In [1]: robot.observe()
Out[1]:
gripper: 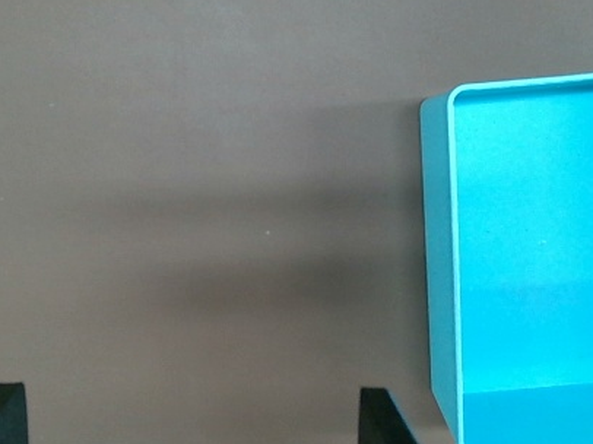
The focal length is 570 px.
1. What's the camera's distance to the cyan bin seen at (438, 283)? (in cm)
around 53.2 centimetres
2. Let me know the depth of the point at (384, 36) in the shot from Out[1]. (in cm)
around 52.3 centimetres
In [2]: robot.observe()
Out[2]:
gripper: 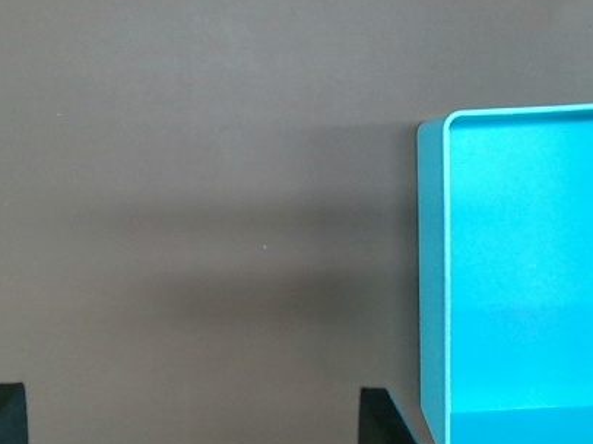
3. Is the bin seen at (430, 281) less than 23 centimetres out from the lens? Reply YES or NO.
NO
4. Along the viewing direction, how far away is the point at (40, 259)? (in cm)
around 54.3 centimetres
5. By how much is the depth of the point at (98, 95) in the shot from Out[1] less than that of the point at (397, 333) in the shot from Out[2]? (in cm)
8.2 centimetres
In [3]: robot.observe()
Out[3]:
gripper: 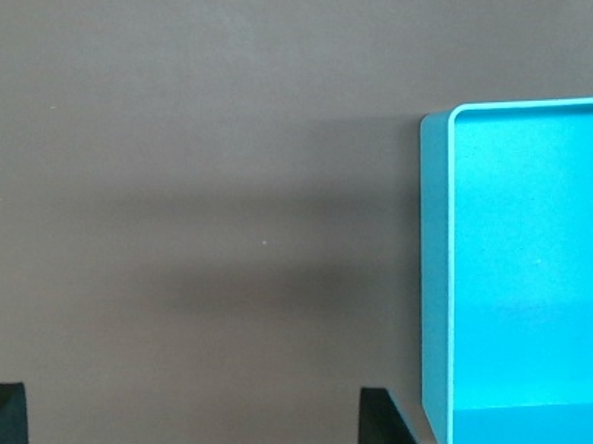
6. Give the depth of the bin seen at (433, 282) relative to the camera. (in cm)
around 52.8 centimetres
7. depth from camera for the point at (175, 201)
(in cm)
around 53.5 centimetres
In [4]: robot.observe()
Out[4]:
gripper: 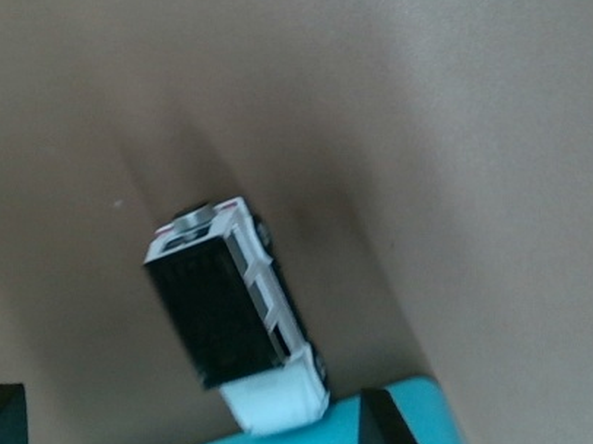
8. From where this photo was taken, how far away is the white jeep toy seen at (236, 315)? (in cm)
around 25.2 centimetres
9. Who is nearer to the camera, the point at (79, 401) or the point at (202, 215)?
the point at (202, 215)
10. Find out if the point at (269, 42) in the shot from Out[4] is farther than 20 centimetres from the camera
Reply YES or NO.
YES
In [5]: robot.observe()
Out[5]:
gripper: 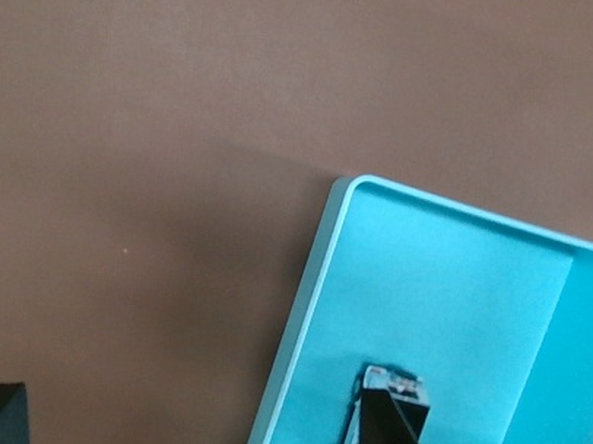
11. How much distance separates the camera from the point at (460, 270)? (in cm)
around 50.9 centimetres
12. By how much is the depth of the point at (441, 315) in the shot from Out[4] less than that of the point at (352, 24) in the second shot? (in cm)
22.8 centimetres
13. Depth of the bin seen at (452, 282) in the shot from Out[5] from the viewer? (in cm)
around 51.0 centimetres
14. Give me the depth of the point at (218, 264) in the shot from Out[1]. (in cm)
around 55.3 centimetres
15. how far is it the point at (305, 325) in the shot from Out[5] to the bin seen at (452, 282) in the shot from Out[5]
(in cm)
around 17.1 centimetres
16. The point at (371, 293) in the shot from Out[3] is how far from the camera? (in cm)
around 57.2 centimetres
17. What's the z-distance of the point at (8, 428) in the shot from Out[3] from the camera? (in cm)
around 13.3 centimetres
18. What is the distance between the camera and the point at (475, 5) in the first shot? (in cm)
around 52.6 centimetres
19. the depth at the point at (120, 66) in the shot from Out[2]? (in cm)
around 51.8 centimetres
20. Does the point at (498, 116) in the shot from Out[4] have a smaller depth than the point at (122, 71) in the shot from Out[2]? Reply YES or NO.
YES
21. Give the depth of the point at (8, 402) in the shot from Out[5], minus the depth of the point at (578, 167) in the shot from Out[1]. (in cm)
-43.3 centimetres
